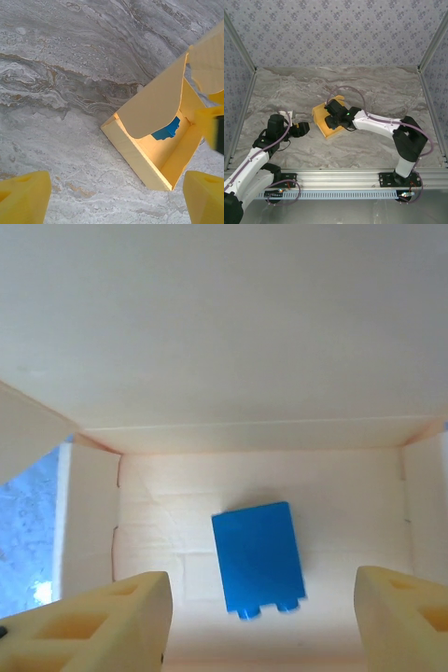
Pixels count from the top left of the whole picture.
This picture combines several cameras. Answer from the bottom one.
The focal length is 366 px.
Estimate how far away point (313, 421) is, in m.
0.136
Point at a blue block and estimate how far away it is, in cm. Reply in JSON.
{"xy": [258, 558], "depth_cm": 14.3}
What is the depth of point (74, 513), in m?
0.144
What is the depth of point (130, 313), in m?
0.068
